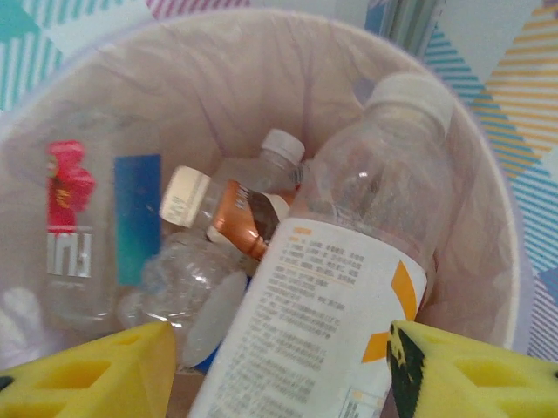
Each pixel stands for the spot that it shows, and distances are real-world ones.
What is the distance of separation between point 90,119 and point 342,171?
6.08 inches

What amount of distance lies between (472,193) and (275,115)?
0.155 meters

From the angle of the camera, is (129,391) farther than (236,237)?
No

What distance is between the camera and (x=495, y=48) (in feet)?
0.975

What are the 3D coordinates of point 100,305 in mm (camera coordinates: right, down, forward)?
(-100, 54, 195)

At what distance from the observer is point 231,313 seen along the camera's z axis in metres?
0.193

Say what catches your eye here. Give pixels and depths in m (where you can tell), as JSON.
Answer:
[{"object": "clear white-labelled bottle", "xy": [349, 288]}, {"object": "pink-lined bin", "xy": [219, 61], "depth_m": 0.232}]

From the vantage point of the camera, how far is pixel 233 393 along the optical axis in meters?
0.122

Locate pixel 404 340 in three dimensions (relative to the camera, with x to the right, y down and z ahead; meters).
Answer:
(0.031, 0.031, 0.080)

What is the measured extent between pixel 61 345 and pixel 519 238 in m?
0.234

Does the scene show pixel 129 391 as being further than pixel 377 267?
No

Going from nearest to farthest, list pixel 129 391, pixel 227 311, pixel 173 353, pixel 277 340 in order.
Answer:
1. pixel 129 391
2. pixel 173 353
3. pixel 277 340
4. pixel 227 311

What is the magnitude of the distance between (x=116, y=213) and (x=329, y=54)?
160mm

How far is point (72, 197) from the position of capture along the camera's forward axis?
0.187m

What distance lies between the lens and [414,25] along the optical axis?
0.368m

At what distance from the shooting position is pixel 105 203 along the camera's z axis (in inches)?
7.63

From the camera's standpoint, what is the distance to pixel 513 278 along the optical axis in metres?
0.137

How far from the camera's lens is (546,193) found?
297mm
